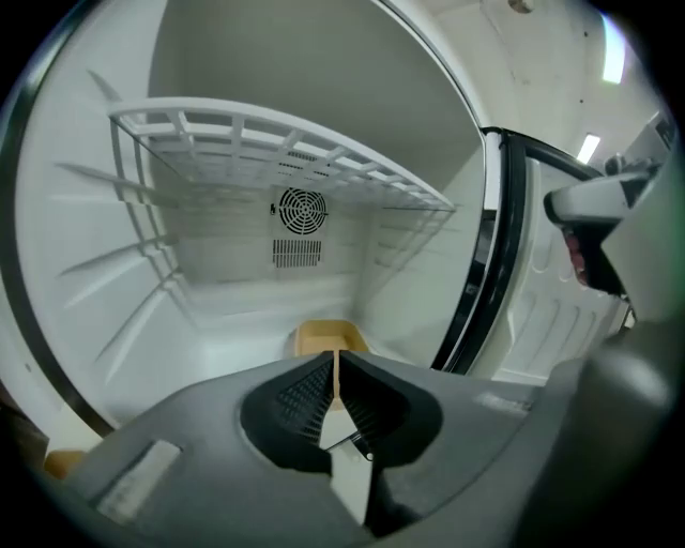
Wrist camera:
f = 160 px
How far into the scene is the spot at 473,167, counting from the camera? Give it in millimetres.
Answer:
180 millimetres from the camera.
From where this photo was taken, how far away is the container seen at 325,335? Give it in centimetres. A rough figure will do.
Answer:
Approximately 31 centimetres.
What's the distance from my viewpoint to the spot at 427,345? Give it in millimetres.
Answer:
It's about 269 millimetres away.
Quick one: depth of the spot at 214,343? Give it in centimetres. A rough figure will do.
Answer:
Roughly 22 centimetres from the viewpoint.
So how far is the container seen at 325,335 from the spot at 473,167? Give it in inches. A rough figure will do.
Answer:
Somewhere around 16 inches.
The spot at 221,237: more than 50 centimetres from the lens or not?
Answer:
no
